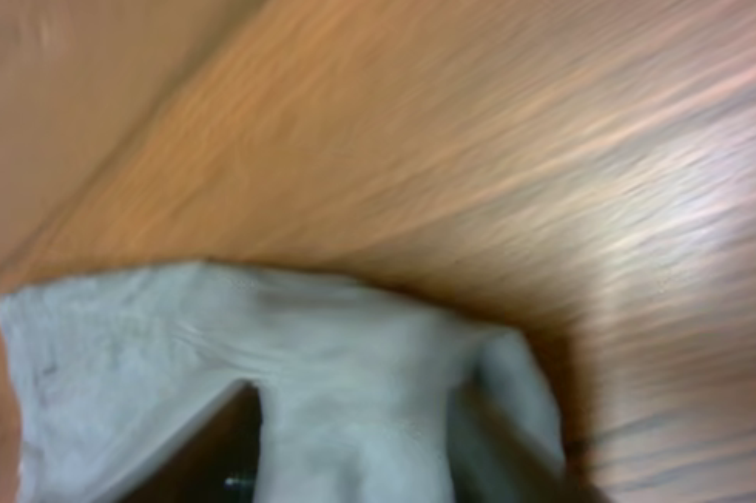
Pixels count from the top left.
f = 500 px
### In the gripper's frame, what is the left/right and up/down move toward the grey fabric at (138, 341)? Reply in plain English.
The sideways and vertical offset from the gripper's axis to the grey fabric at (138, 341) is 6.1 inches to the left and 6.1 inches down.

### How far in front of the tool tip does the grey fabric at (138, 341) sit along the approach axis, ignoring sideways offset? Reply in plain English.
Along the gripper's pointing direction, the grey fabric at (138, 341) lies ahead of the fingertips by 8.5 inches.

